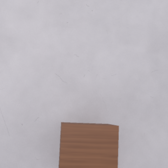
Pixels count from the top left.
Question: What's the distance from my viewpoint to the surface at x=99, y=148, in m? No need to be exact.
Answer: 0.22 meters.

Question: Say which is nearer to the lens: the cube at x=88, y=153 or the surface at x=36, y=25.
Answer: The cube at x=88, y=153.

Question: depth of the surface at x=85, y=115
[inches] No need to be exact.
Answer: 11 inches.

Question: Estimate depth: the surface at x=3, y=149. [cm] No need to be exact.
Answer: 26 centimeters.

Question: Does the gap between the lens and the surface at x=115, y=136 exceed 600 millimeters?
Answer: No.

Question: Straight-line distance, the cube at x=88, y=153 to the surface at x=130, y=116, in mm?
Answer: 76 millimeters.

